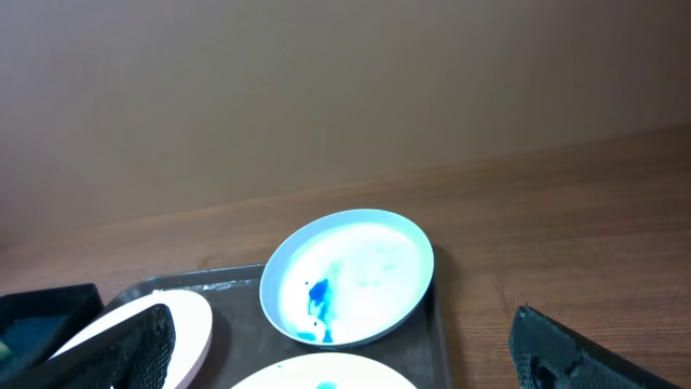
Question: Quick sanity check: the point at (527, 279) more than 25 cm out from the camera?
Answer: Yes.

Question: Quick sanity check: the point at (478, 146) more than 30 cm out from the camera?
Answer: Yes.

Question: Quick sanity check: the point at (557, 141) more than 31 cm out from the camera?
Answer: Yes.

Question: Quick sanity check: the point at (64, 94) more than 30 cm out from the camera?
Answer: Yes.

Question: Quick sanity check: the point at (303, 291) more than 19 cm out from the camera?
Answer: Yes.

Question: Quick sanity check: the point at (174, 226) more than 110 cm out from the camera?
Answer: No.

